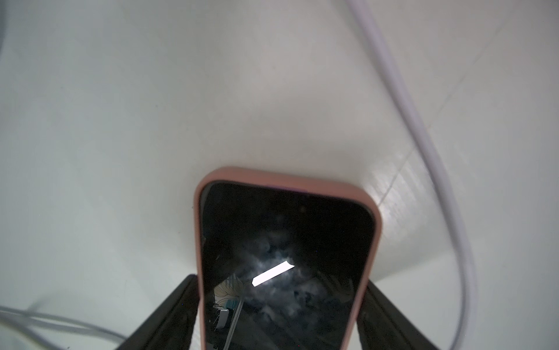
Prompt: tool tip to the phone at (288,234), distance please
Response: 34 mm

